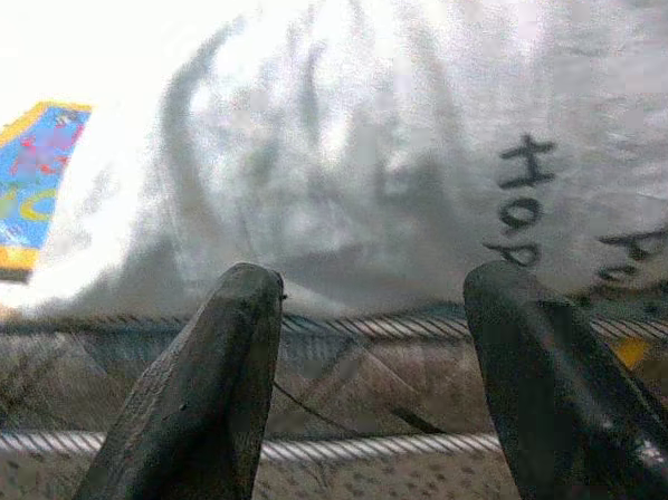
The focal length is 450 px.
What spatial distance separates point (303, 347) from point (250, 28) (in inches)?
5.15

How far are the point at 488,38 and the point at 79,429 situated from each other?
25.2 centimetres

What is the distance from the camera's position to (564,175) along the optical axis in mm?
151

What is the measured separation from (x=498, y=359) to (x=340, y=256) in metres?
0.100

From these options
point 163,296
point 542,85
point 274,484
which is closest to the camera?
point 542,85

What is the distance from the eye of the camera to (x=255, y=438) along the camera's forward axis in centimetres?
7.8

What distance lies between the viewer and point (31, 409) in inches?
8.84

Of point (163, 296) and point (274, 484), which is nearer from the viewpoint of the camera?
point (163, 296)

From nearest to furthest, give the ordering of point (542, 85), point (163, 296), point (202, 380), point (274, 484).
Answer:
point (202, 380), point (542, 85), point (163, 296), point (274, 484)

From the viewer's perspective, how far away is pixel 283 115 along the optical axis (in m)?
0.162

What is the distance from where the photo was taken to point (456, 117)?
0.151m

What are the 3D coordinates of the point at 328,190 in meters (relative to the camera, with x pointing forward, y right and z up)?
(0.165, -0.002, 0.022)

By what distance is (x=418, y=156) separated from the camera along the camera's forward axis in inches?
6.16

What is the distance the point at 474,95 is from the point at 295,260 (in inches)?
3.44

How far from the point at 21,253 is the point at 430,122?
18.3 cm

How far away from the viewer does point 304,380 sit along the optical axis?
0.693ft

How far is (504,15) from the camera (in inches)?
5.71

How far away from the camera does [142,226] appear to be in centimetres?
16.9

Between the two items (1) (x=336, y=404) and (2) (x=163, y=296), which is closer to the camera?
(2) (x=163, y=296)

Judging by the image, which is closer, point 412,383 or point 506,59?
point 506,59

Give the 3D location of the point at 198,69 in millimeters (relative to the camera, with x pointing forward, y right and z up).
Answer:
(168, -50, 66)

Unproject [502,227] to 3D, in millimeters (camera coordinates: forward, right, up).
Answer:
(166, 62, 8)

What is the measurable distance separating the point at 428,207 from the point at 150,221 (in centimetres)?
10.2
